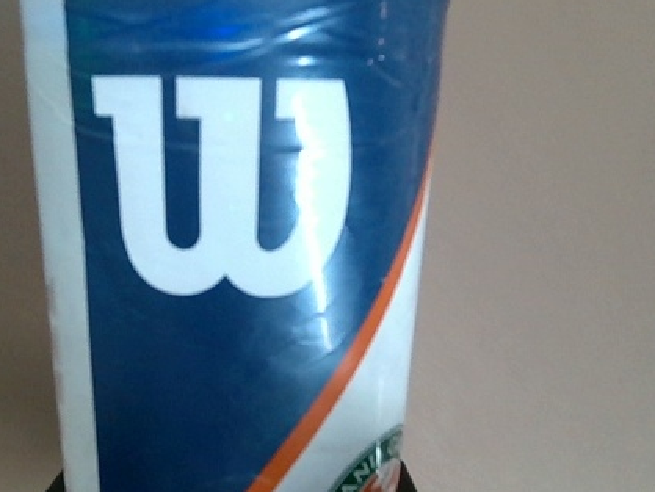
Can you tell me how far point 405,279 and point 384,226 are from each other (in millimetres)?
11

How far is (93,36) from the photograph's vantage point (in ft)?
0.26

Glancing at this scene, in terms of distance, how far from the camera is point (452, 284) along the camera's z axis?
0.30 metres

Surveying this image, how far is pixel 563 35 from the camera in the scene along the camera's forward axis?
29.2cm

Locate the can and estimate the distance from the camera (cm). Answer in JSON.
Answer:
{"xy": [240, 259], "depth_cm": 8.7}

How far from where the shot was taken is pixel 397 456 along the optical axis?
0.12m

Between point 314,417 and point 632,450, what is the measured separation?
35.3cm

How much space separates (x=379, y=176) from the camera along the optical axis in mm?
94

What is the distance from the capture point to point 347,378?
0.10m

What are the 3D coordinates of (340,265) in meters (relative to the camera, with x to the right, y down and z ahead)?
(0.002, 0.003, 0.094)

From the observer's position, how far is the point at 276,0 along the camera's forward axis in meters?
0.08

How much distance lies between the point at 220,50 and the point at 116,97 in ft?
0.05

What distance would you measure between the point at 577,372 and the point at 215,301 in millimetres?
307

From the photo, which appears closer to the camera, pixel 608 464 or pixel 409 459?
pixel 409 459

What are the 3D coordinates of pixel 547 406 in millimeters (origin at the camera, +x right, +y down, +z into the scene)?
(121, 89, 344)

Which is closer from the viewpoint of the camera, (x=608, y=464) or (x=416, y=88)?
(x=416, y=88)

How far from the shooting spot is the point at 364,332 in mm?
99

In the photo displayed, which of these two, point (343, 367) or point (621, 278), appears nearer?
point (343, 367)
